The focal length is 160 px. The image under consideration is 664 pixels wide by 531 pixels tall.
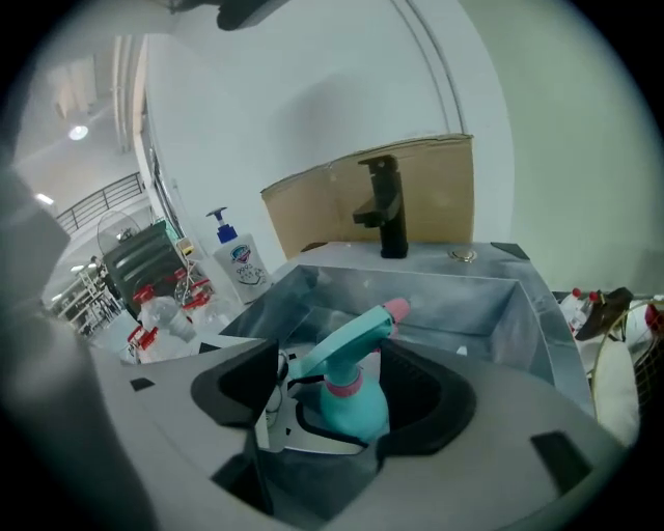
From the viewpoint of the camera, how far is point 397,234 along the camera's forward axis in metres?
0.265

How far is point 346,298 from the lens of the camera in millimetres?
347

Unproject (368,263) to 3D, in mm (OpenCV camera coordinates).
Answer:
(73, 2, 292)

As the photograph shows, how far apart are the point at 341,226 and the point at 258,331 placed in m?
0.325

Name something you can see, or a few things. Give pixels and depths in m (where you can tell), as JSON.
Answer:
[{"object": "cardboard sheet", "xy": [311, 202], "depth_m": 0.436}, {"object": "black faucet", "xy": [386, 208], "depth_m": 0.152}, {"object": "pink nozzle", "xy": [395, 307]}]

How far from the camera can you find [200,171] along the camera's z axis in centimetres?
69.1

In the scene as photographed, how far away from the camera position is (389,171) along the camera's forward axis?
0.213 meters

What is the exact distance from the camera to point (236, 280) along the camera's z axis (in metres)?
0.248

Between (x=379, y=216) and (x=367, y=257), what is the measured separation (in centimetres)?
16.8

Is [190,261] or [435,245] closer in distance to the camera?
[435,245]

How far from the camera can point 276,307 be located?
1.053 feet

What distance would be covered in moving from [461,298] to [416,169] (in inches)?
10.09

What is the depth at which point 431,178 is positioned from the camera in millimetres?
259

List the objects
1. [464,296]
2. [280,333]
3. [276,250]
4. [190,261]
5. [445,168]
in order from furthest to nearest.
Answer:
1. [190,261]
2. [276,250]
3. [280,333]
4. [445,168]
5. [464,296]

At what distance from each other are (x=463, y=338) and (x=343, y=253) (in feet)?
1.012

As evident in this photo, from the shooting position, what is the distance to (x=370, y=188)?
1.093ft

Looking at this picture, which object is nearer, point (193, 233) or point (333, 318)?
point (333, 318)

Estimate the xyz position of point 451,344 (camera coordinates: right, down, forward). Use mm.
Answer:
(226, 153, 229)
